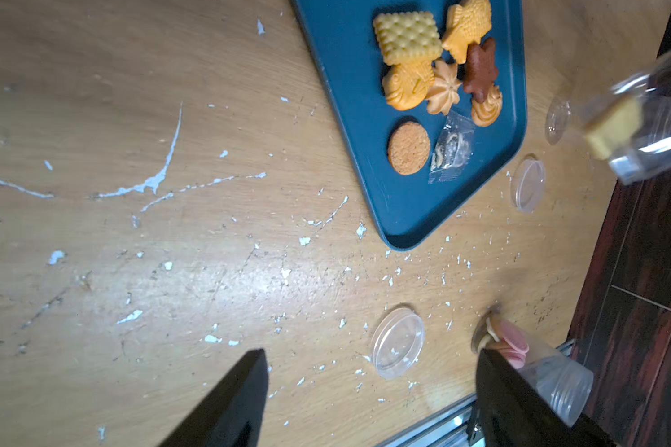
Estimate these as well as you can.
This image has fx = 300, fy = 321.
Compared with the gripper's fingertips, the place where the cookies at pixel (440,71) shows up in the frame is higher.
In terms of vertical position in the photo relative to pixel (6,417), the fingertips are further up.
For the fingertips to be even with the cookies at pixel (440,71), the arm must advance 20 cm.
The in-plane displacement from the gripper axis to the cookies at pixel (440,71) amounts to 6 cm to the right and 6 cm up.
